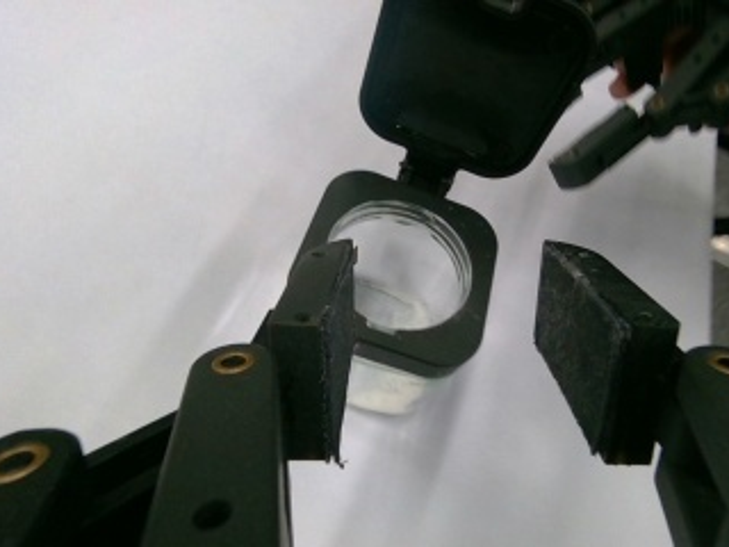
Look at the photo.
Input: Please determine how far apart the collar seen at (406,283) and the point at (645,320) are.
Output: Best guess: 0.210m.
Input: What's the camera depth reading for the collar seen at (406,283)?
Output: Its depth is about 0.279m.
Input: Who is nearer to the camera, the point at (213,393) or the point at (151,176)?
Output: The point at (213,393) is nearer the lens.
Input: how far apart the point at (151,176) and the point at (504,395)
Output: Approximately 0.227m.
